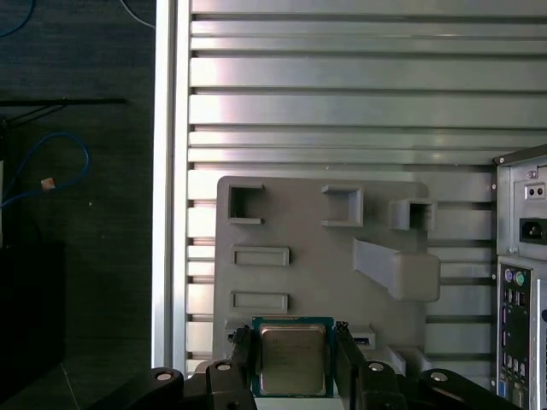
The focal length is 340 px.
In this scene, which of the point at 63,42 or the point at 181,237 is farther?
the point at 63,42

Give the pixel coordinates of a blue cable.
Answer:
[86,159]

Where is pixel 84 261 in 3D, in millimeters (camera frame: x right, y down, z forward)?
(-683, 190, 1208)

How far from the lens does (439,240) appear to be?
13.94 inches

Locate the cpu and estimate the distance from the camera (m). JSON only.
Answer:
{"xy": [292, 370], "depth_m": 0.150}

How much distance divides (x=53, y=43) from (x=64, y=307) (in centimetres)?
96.9

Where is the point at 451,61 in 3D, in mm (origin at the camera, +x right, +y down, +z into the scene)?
(189, -158, 356)

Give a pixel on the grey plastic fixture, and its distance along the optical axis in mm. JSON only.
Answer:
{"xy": [308, 231], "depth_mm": 347}

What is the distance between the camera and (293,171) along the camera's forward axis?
35.6 cm

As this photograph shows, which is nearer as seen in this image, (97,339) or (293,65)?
(293,65)

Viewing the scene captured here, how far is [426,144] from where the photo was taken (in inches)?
13.97

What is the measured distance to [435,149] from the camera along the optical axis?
0.356 metres

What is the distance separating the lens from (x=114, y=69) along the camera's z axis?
122.3 cm

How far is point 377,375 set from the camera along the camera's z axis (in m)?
0.103

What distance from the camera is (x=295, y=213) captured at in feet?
1.139

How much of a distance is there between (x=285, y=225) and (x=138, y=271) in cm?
101.4

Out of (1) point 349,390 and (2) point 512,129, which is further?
(2) point 512,129

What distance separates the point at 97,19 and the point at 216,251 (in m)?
1.296

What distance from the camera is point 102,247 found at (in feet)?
3.972

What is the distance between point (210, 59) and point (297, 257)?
22.8cm
